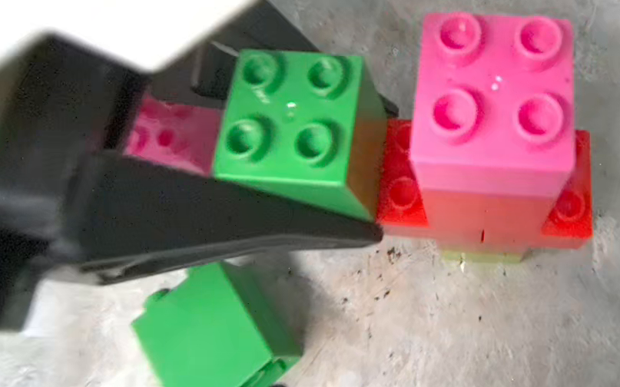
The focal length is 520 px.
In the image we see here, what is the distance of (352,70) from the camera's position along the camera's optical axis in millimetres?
134

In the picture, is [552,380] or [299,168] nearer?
[299,168]

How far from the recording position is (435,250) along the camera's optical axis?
0.674ft

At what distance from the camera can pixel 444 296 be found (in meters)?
0.201

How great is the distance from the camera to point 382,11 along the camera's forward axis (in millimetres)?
242

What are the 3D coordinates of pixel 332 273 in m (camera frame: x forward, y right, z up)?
(0.214, 0.011, -0.029)

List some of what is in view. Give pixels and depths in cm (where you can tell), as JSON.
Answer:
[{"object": "lime brick", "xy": [485, 258]}, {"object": "pink brick", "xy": [497, 94], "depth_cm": 10.0}, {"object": "wider red brick", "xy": [400, 182]}]

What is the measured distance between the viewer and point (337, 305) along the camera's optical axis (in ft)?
0.689

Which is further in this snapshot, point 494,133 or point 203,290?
point 203,290

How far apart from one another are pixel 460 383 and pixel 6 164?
0.152 metres

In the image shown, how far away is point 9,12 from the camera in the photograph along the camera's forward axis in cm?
7.5

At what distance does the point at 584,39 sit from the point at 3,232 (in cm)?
21.5

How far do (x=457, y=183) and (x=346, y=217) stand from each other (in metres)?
0.045

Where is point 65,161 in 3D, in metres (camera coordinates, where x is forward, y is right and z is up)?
(0.115, -0.044, 0.007)

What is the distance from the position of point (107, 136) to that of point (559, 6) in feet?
0.648

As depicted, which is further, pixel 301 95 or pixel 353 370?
pixel 353 370

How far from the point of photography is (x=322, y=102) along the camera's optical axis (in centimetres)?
13.3

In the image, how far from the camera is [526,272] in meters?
0.194
